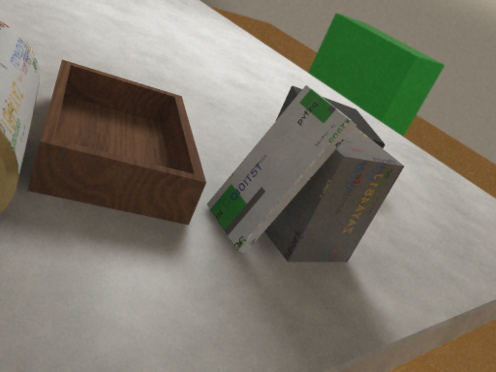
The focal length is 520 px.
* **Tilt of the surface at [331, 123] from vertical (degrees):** 20 deg
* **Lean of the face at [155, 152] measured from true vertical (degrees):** 90 deg
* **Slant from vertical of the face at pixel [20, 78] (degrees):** 43 deg
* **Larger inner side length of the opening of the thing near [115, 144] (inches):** 5 inches
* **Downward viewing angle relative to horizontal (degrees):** 24 deg
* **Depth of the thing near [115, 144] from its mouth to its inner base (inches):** 1 inch
